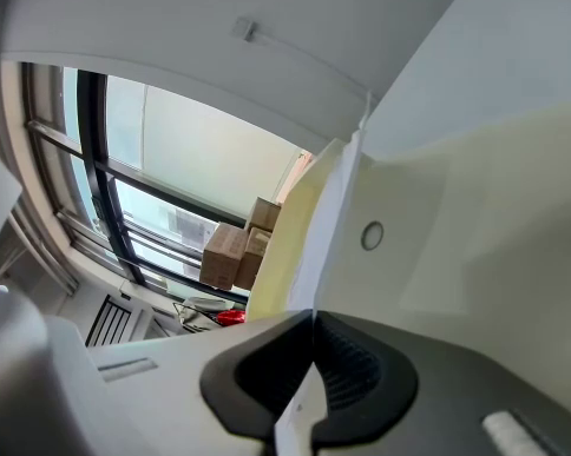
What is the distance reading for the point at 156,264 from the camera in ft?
8.030

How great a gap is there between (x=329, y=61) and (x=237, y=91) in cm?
41.0

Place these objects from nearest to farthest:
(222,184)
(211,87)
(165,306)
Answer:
(211,87)
(222,184)
(165,306)

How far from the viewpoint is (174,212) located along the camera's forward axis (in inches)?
65.07

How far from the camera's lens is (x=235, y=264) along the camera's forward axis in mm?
808

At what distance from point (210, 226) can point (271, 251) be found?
60.88 inches

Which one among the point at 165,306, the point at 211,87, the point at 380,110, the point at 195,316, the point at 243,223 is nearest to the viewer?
the point at 380,110

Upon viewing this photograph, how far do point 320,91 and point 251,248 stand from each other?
0.761 m

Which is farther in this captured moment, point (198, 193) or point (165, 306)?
point (165, 306)

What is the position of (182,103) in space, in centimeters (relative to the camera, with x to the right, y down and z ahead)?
(-72.1, -82.2, 99.4)

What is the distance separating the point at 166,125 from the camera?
3.646 ft

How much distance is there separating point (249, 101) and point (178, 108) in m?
0.710

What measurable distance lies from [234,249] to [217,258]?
0.091m

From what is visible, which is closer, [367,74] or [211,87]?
[367,74]

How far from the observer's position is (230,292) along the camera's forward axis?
2.698m

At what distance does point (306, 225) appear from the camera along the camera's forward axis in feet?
1.110

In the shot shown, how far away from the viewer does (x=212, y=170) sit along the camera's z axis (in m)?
1.328

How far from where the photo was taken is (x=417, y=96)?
15.2 cm

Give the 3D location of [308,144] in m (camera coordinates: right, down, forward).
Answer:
(0.100, -0.396, 0.788)

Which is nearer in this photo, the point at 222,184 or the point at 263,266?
the point at 263,266

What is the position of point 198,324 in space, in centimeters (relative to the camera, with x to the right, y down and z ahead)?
(-127.3, 136.8, 232.0)

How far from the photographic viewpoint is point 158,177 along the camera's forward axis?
1.431 meters

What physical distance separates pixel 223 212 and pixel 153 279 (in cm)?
257.1
